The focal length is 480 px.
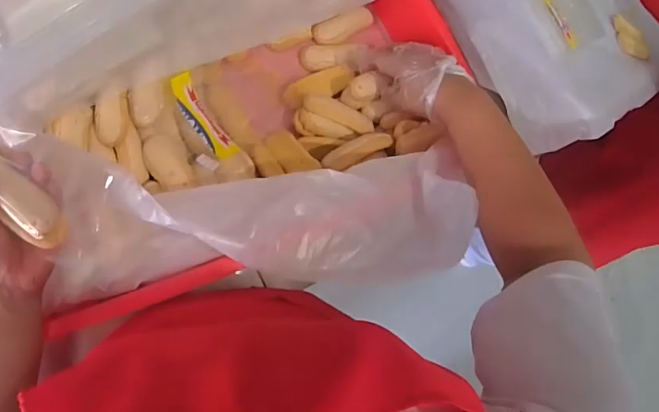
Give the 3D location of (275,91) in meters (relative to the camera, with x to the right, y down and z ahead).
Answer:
(-0.061, -0.133, 0.549)

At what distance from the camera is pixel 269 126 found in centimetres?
53.6

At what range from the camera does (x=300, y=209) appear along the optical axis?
40.4 cm

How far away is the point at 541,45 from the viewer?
605 mm

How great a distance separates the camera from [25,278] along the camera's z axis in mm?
318

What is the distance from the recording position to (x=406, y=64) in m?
0.514

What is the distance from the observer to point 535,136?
65.2 cm

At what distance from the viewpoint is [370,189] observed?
1.457 feet

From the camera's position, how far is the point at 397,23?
1.935 ft

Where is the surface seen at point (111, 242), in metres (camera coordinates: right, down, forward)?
(-0.188, 0.032, 0.388)

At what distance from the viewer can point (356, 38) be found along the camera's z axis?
0.615 meters

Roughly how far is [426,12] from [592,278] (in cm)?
36.7

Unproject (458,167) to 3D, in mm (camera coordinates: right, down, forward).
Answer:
(135, -40, 493)
